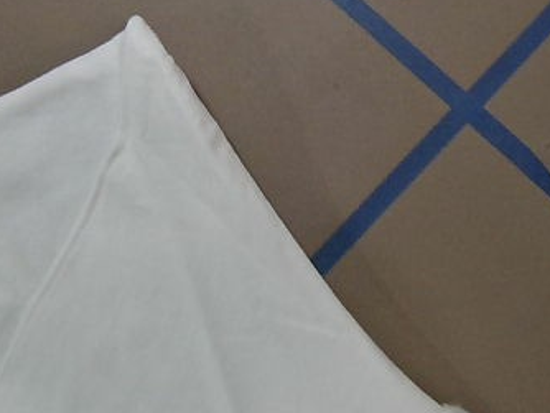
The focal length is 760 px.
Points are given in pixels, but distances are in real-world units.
How far is pixel [211, 283] from pixel [193, 132]? No need to be exact.
Answer: Approx. 7 centimeters
the depth at pixel [338, 336]? No need to be exact.
Answer: Approx. 33 centimeters
What's farther from the viewpoint: pixel [549, 216] or pixel [33, 242]?
Answer: Pixel [33, 242]
Distance of pixel [211, 283] from the lens? No need to be exact.
Answer: Approx. 35 centimeters
Depth of pixel [190, 369] from the viewer? No need to be exact.
Answer: Approx. 35 centimeters
